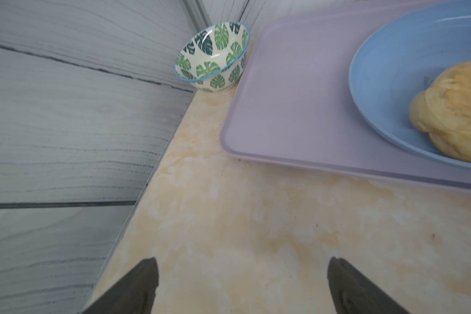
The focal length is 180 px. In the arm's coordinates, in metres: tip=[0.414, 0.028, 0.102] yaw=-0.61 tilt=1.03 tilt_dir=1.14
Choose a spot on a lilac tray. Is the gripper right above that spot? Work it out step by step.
Lilac tray: pixel (295, 99)
Where the gripper would land: (265, 269)
Offset right in the picture ≈ 0.056 m
Offset up in the picture ≈ 0.180 m
Picture right, in the arm's axes = (cos(yaw), sin(yaw)) = (cos(-0.61), sin(-0.61)) = (0.820, -0.573)
Picture up, in the arm's axes = (-sin(yaw), cos(yaw)) = (0.573, 0.820)
Move = offset right * picture right + offset up * picture up = 0.056 * (0.820, -0.573) + 0.180 * (0.573, 0.820) = (0.149, 0.116) m
New position = tip + move = (0.414, 0.028) + (0.149, 0.116) = (0.563, 0.144) m
Distance to move = sqrt(0.149^2 + 0.116^2) = 0.189 m
Lined up (within 0.02 m)? 0.189 >= 0.02, so no
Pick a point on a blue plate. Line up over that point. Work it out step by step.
Blue plate: pixel (389, 70)
Where the gripper would land: (265, 269)
Offset right in the picture ≈ 0.159 m
Offset up in the picture ≈ 0.181 m
Picture right, in the arm's axes = (cos(yaw), sin(yaw)) = (cos(-0.61), sin(-0.61)) = (0.820, -0.573)
Picture up, in the arm's axes = (-sin(yaw), cos(yaw)) = (0.573, 0.820)
Move = offset right * picture right + offset up * picture up = 0.159 * (0.820, -0.573) + 0.181 * (0.573, 0.820) = (0.234, 0.057) m
New position = tip + move = (0.414, 0.028) + (0.234, 0.057) = (0.648, 0.085) m
Distance to move = sqrt(0.234^2 + 0.057^2) = 0.241 m
Lined up before moving (within 0.02 m)? 0.241 >= 0.02, so no
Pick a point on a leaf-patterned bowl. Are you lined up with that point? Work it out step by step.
Leaf-patterned bowl: pixel (212, 57)
Where the gripper would land: (265, 269)
Offset right in the picture ≈ -0.068 m
Offset up in the picture ≈ 0.321 m
Picture right, in the arm's axes = (cos(yaw), sin(yaw)) = (cos(-0.61), sin(-0.61)) = (0.820, -0.573)
Picture up, in the arm's axes = (-sin(yaw), cos(yaw)) = (0.573, 0.820)
Move = offset right * picture right + offset up * picture up = -0.068 * (0.820, -0.573) + 0.321 * (0.573, 0.820) = (0.128, 0.302) m
New position = tip + move = (0.414, 0.028) + (0.128, 0.302) = (0.542, 0.330) m
Distance to move = sqrt(0.128^2 + 0.302^2) = 0.328 m
Lined up (within 0.02 m)? 0.328 >= 0.02, so no
